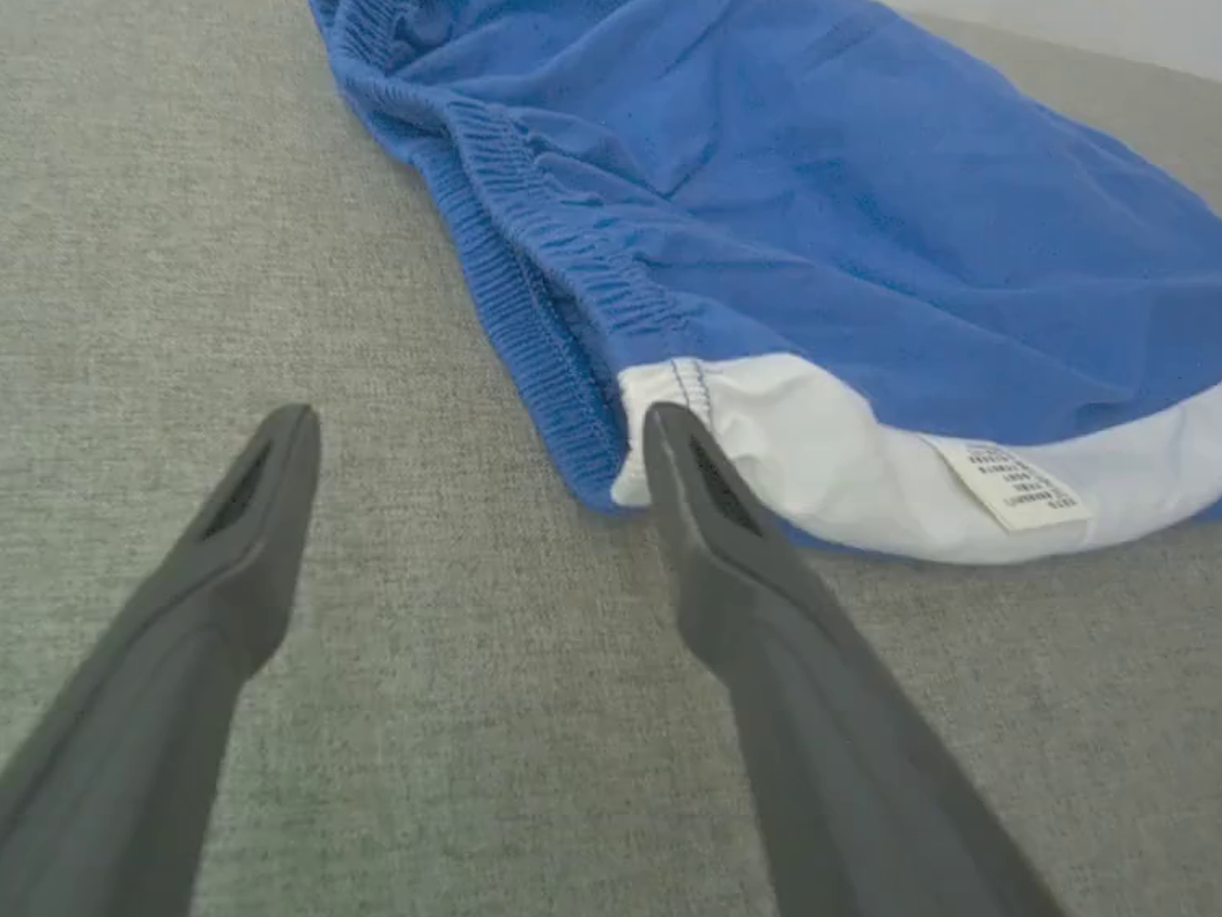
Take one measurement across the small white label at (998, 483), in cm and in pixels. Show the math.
Physical size ≈ 3.4 cm
Edge pixels: (923, 436), (1061, 523)
Size in the image = √((1061 - 923)² + (523 - 436)²) = 163 px
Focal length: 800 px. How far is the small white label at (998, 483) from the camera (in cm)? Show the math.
Depth = focal length · physical size / size in the image = 800 · 3.4 / 163 = 16.7 cm
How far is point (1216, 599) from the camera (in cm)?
19.3
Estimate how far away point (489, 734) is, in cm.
13.7
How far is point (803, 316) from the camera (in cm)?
18.0
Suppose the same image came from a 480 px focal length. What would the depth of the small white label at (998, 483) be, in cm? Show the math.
Depth = focal length · physical size / size in the image = 480 · 3.4 / 163 = 10.0 cm
